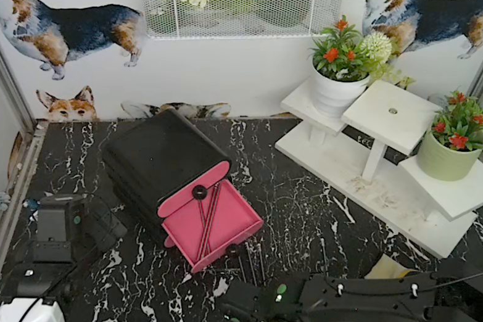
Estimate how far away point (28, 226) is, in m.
1.04
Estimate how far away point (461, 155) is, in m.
0.84
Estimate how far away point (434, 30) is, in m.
1.09
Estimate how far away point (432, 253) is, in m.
0.98
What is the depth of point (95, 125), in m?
1.24
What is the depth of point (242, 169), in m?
1.13
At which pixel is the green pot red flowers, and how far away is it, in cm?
(451, 148), 83.3 cm
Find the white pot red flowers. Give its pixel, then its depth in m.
(343, 61), 0.921 m
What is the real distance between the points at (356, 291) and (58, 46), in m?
0.89
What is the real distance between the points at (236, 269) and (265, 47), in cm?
52.3
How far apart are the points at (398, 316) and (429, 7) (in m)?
0.79
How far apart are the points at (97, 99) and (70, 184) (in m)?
0.25
